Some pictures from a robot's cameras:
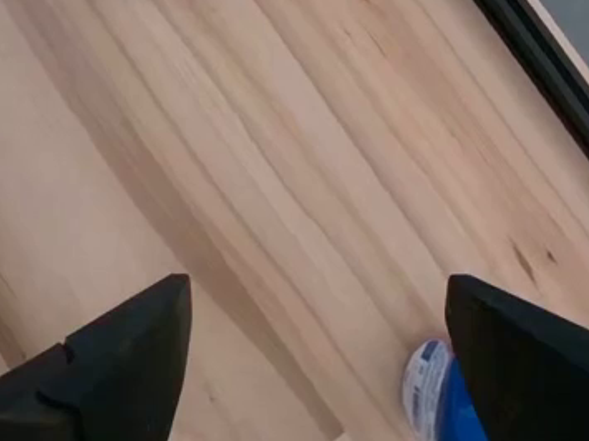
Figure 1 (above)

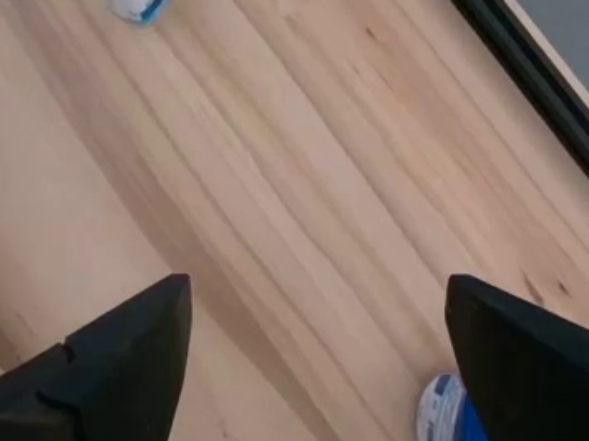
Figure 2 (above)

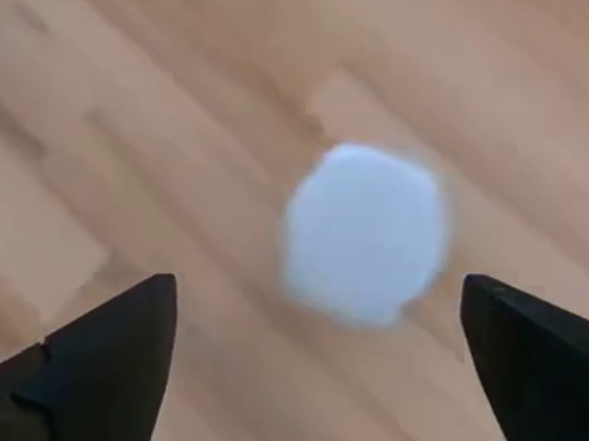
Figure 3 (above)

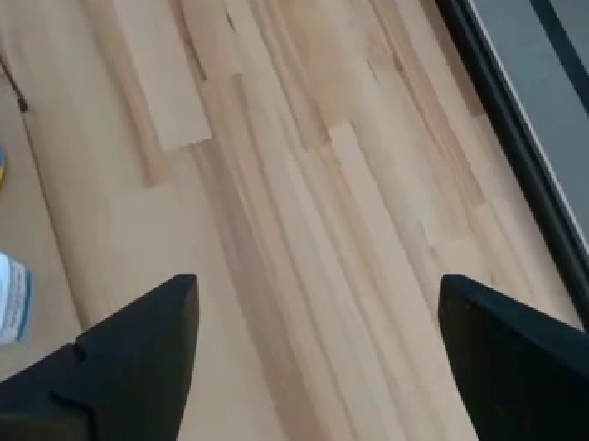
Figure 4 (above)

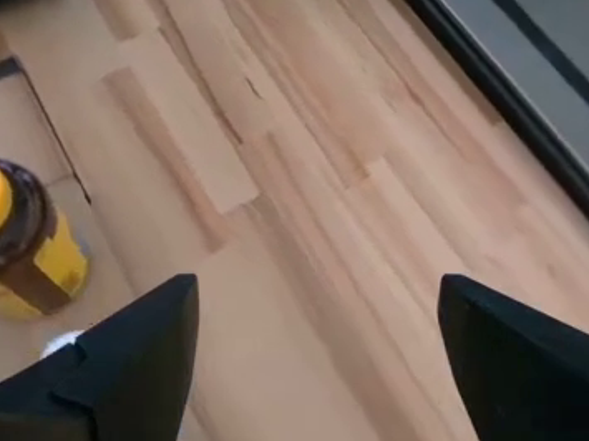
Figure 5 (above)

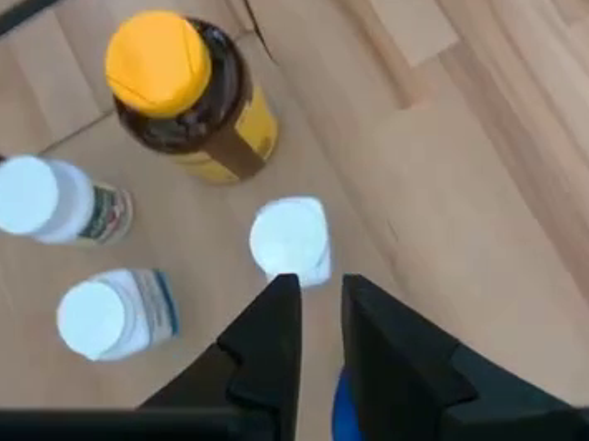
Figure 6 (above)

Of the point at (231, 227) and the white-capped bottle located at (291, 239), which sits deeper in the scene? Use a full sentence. Measured from the camera, the farther of the point at (231, 227) and the white-capped bottle located at (291, 239) is the point at (231, 227).
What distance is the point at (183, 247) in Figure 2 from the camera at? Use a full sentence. The image puts the point at (183, 247) in Figure 2 at a depth of 36.5 centimetres.
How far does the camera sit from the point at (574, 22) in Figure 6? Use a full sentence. The point at (574, 22) in Figure 6 sits 39.8 centimetres from the camera.
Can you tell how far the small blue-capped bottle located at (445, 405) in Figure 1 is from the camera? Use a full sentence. The range from the camera to the small blue-capped bottle located at (445, 405) in Figure 1 is 29.2 centimetres.
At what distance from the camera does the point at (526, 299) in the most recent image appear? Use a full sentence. From the lens, the point at (526, 299) in the most recent image is about 38.1 centimetres away.
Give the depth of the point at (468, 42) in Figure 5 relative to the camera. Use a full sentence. From the lens, the point at (468, 42) in Figure 5 is about 55.3 centimetres away.
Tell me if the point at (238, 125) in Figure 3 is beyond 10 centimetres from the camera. yes
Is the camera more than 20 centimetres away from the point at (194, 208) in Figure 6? yes
